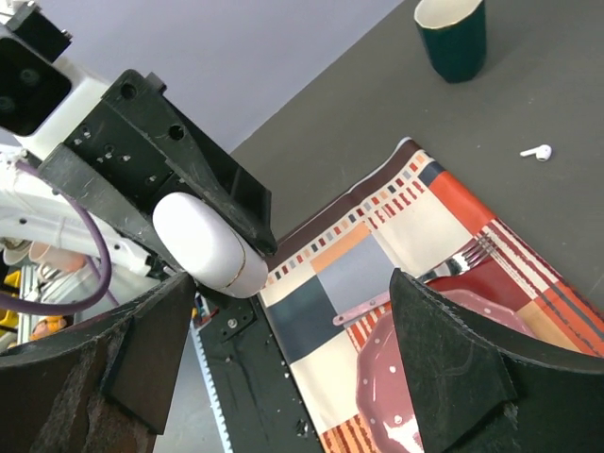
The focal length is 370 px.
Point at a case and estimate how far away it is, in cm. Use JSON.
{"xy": [210, 244], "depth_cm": 14.0}
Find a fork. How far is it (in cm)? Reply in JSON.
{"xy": [461, 260], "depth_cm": 43.3}
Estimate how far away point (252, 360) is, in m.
0.520
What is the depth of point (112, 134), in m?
0.197
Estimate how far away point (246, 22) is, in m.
0.639
